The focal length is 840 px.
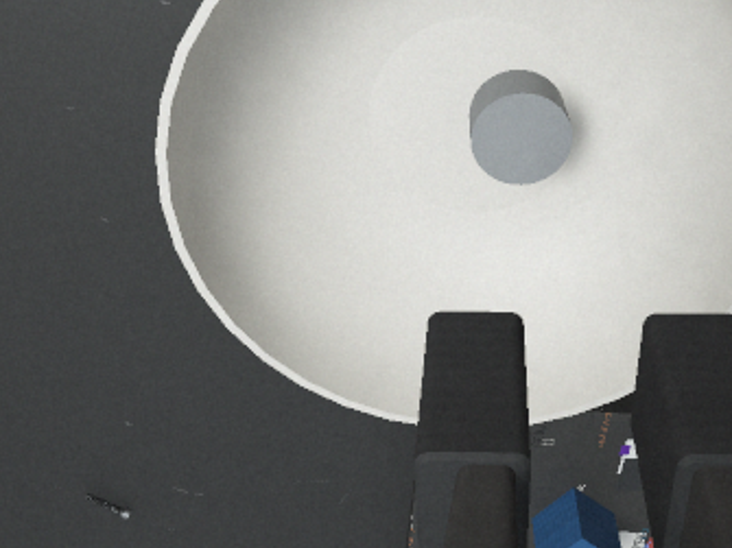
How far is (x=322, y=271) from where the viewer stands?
1.051 feet

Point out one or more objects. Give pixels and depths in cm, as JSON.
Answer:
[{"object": "cylinder", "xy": [518, 127], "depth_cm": 27.7}, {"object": "bowl", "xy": [381, 173], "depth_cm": 31.6}, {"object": "bolt", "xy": [108, 505], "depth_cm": 43.3}, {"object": "block", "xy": [577, 542], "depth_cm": 35.9}]

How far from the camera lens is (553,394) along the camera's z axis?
12.19 inches

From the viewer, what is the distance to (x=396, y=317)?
328 mm

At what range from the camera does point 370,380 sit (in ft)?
1.036

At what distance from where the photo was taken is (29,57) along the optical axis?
306mm

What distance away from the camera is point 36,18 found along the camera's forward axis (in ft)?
0.975
